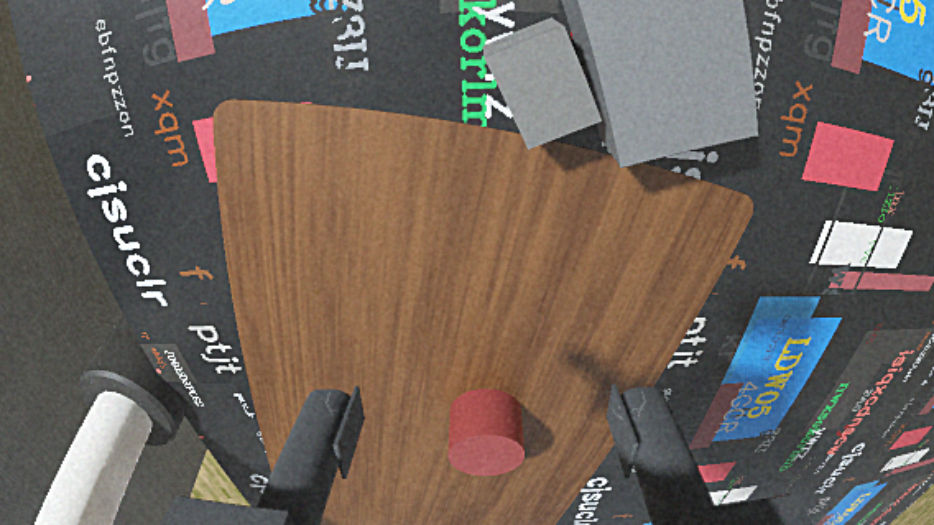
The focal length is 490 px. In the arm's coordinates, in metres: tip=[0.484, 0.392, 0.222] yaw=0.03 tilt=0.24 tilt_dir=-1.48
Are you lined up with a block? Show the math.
Block: pixel (541, 83)
Where the gripper would land: (479, 178)
Gap right in the image ≈ 0.023 m
Gap up in the image ≈ 0.050 m
Image right, in the arm's axes = (cos(yaw), sin(yaw)) = (cos(0.03), sin(0.03)) = (1.000, 0.030)
Image up, in the arm's axes = (-sin(yaw), cos(yaw)) = (-0.030, 1.000)
Move = gap right × image right + gap up × image up = 0.023 × (1.000, 0.030) + 0.050 × (-0.030, 1.000) = (0.021, 0.051) m
New position = tip + move = (0.484, 0.392) + (0.021, 0.051) = (0.505, 0.443) m
Distance to move = √(0.021² + 0.051²) = 0.055 m
Lined up (within 0.02 m)? 0.055 ≥ 0.02, so no
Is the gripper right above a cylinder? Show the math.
Cylinder: pixel (485, 433)
Where the gripper would land: (479, 178)
Gap right in the image ≈ 0.002 m
Gap up in the image ≈ -0.141 m
Image right, in the arm's axes = (cos(yaw), sin(yaw)) = (cos(0.03), sin(0.03)) = (1.000, 0.030)
Image up, in the arm's axes = (-sin(yaw), cos(yaw)) = (-0.030, 1.000)
Move = gap right × image right + gap up × image up = 0.002 × (1.000, 0.030) + (-0.141) × (-0.030, 1.000) = (0.006, -0.141) m
New position = tip + move = (0.484, 0.392) + (0.006, -0.141) = (0.490, 0.251) m
Distance to move = √(0.006² + (-0.141)²) = 0.141 m
Lined up (within 0.02 m)? 0.141 ≥ 0.02, so no
